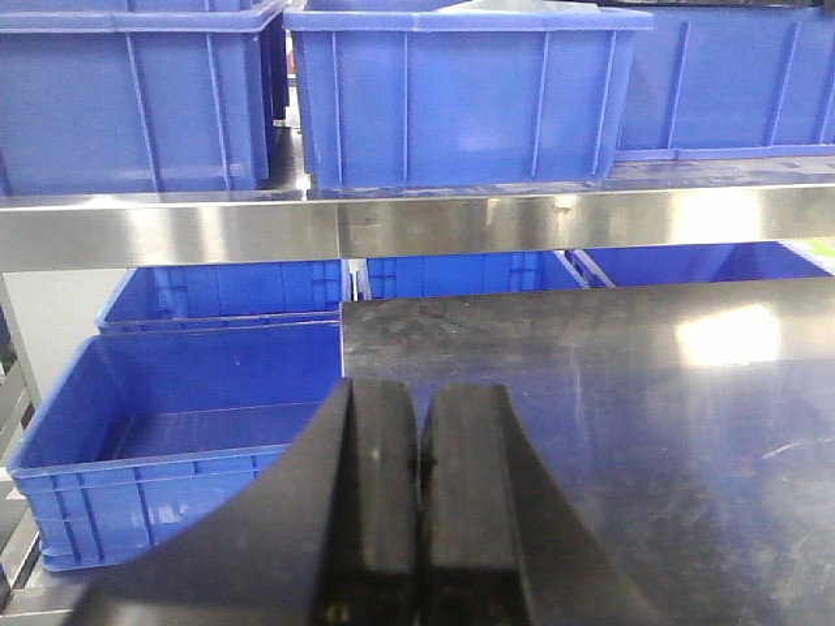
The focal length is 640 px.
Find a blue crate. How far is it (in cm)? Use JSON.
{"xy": [419, 97], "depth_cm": 61.7}
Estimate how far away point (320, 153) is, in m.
0.630
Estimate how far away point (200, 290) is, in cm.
143.1
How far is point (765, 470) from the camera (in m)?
0.412
